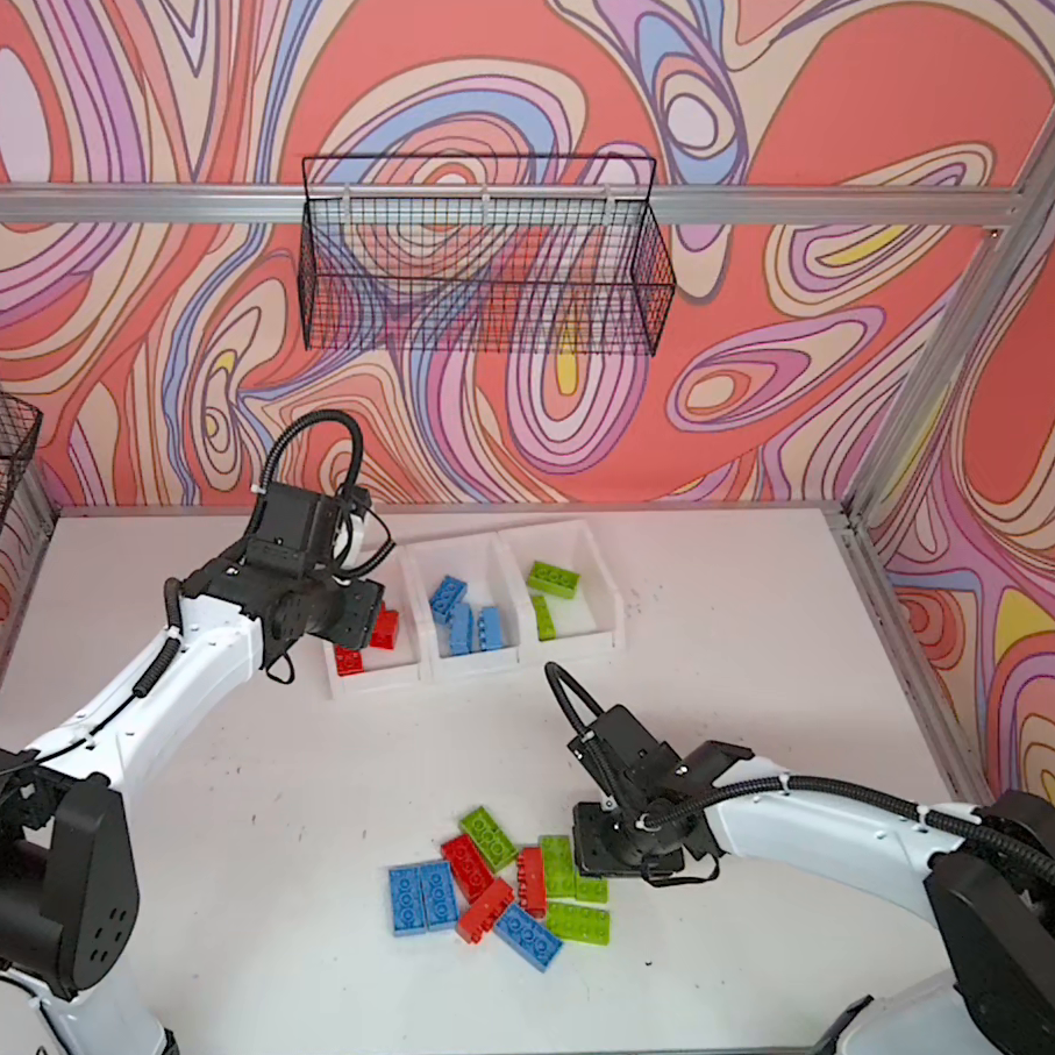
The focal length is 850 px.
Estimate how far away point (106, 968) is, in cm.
50.1
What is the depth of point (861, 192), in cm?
93.1
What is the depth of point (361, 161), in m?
0.920
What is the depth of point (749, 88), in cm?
86.9
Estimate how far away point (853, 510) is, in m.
1.277
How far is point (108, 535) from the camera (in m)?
1.236
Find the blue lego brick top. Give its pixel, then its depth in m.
(447, 592), 1.106 m
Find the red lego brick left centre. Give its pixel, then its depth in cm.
(387, 622), 109.4 cm
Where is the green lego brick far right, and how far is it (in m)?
(546, 578), 1.130 m
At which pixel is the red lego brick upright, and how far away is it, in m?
(530, 877), 0.865 m
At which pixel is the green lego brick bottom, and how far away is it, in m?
(570, 924), 0.851 m
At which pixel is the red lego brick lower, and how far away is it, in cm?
(473, 924), 83.9 cm
